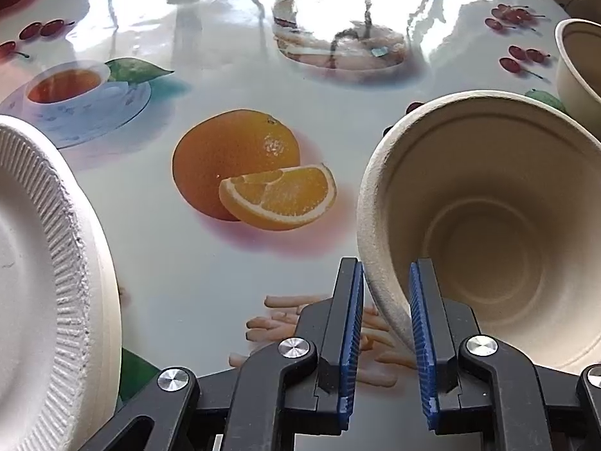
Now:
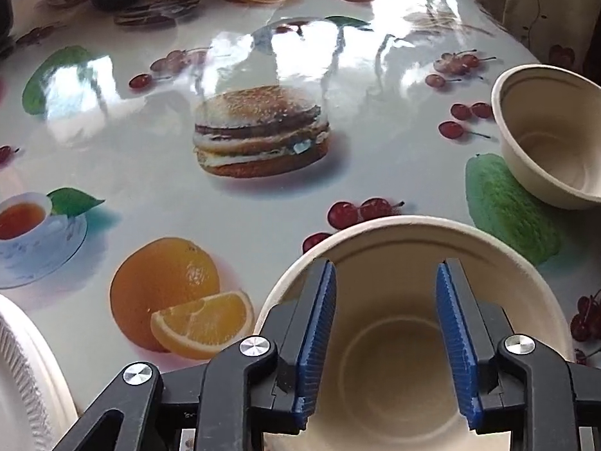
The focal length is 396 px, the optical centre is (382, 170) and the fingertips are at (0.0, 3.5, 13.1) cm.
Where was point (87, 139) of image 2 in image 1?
[154, 19]
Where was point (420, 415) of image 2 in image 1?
[499, 298]
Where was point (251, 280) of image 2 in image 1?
[334, 157]
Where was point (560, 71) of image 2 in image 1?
out of view
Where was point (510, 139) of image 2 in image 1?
[571, 66]
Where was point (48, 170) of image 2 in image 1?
[107, 42]
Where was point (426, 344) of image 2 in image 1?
[507, 226]
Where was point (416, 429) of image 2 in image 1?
[494, 313]
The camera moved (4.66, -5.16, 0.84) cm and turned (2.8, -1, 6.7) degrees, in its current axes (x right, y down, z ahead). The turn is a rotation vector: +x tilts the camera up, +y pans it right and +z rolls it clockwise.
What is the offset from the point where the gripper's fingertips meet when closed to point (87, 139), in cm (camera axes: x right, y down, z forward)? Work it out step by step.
Match in image 1: (154, 19)
Lens distortion: too large to triangulate
Depth by eye: about 22.0 cm
Right of the camera: about -20.6 cm
Down from the camera: about -2.1 cm
From the fingertips = (right, down, depth) - fingertips = (-20.6, -2.1, 22.0) - (0.0, 3.5, 13.1) = (-20.6, -5.6, 8.9) cm
Is that point where the fingertips would close? no
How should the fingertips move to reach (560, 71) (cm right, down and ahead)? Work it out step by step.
Match in image 1: out of view, so can't triangulate
Depth by eye: about 28.7 cm
Right of the camera: about 14.2 cm
Down from the camera: about -7.9 cm
From the fingertips = (right, down, depth) - fingertips = (14.2, -7.9, 28.7) - (0.0, 3.5, 13.1) = (14.2, -11.4, 15.6) cm
Is that point where the fingertips would close? no
